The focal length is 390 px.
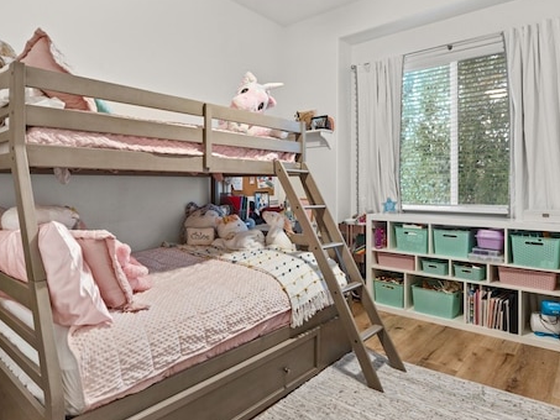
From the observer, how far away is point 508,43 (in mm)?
3391

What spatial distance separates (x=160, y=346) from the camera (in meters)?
1.51

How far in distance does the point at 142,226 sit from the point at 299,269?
140 cm

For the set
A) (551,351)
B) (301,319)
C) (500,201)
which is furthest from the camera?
(500,201)

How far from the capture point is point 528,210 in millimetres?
3225

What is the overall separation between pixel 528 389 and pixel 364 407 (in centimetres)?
103

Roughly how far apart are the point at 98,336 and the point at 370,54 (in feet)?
12.7

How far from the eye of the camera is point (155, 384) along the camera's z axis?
151 cm

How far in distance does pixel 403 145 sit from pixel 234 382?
298cm

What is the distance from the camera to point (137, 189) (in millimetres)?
3021

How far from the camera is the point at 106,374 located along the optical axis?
1.33 m

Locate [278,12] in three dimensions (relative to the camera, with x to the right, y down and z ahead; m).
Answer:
(-0.02, -2.14, 4.17)

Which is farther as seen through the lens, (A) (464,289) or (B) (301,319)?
(A) (464,289)

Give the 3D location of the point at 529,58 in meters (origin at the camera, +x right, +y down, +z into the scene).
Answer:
(1.96, -1.21, 3.29)

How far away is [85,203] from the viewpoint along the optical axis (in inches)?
105

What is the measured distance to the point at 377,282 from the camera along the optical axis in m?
3.81

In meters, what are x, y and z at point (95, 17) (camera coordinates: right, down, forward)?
(-1.36, -1.42, 2.70)

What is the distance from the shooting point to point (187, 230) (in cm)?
319

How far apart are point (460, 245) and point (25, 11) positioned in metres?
3.61

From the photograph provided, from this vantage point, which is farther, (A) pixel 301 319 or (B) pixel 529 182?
(B) pixel 529 182

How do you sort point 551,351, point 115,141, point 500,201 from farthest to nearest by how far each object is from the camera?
point 500,201
point 551,351
point 115,141

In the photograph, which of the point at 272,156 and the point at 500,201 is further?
the point at 500,201

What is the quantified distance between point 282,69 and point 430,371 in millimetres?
3432
